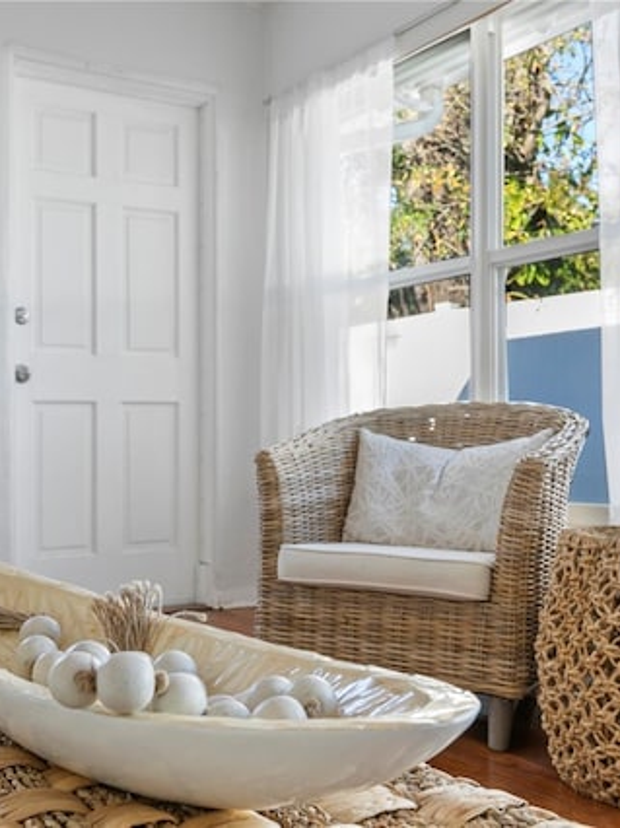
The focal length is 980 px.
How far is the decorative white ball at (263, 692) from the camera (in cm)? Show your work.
Opposite edges: (240, 701), (289, 679)
Real span ≈ 4.1 cm
Span in pixels = √((289 − 240)² + (701 − 679)²) = 54 px
Distance from the camera = focal length × real span ÷ span in pixels = 980 × 4.1 ÷ 54 = 74.4 cm
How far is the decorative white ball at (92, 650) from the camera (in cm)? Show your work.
Opposite edges: (72, 643), (109, 658)
Real span ≈ 3.2 cm
Span in pixels = √((109 − 72)² + (658 − 643)²) = 40 px
Distance from the camera = focal length × real span ÷ span in pixels = 980 × 3.2 ÷ 40 = 78.4 cm
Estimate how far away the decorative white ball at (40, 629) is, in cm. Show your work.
Opposite edges: (18, 629), (61, 630)
Real span ≈ 4.2 cm
Span in pixels = √((61 − 18)² + (630 − 629)²) = 43 px
Distance from the camera = focal length × real span ÷ span in pixels = 980 × 4.2 ÷ 43 = 95.7 cm
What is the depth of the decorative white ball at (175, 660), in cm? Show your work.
Opposite edges: (153, 661), (196, 664)
Real span ≈ 3.6 cm
Span in pixels = √((196 − 153)² + (664 − 661)²) = 43 px
Distance from the camera = focal length × real span ÷ span in pixels = 980 × 3.6 ÷ 43 = 82.0 cm
